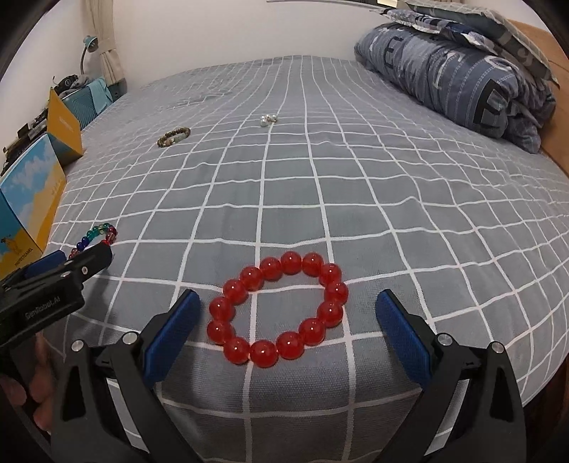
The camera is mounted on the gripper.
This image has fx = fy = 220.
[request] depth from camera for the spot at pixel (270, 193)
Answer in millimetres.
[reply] It's about 184 millimetres away.
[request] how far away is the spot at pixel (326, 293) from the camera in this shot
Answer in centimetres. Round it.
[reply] About 12 centimetres.
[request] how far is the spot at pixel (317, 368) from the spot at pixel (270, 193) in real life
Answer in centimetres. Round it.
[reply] That's roughly 14 centimetres.
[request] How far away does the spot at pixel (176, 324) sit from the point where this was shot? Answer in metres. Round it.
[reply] I'd say 0.08 metres.
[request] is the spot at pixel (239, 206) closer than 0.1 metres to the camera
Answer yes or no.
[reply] no
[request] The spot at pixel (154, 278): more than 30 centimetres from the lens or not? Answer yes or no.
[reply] no
